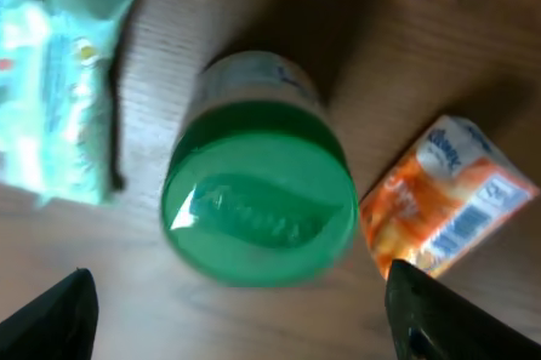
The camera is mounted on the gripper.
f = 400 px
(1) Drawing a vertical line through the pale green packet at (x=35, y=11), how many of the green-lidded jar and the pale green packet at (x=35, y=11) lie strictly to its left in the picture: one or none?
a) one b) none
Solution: b
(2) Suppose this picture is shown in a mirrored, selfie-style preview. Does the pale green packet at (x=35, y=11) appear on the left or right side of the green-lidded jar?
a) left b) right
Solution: b
